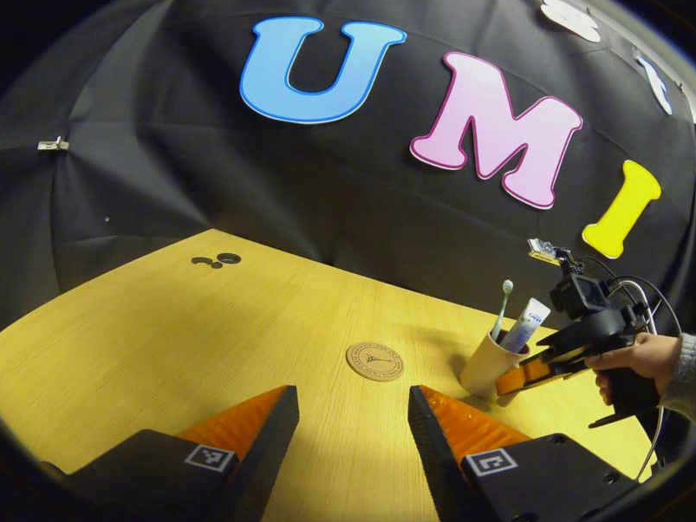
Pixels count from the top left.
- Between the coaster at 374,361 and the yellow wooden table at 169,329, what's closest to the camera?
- the yellow wooden table
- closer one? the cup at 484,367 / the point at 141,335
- the point at 141,335
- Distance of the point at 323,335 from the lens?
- 40.5 centimetres
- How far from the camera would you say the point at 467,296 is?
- 64.6 centimetres
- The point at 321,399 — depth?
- 27.7 centimetres
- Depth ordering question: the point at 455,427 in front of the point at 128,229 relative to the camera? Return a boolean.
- true
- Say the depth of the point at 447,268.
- 61.9 centimetres
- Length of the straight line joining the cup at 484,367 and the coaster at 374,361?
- 16.1 centimetres
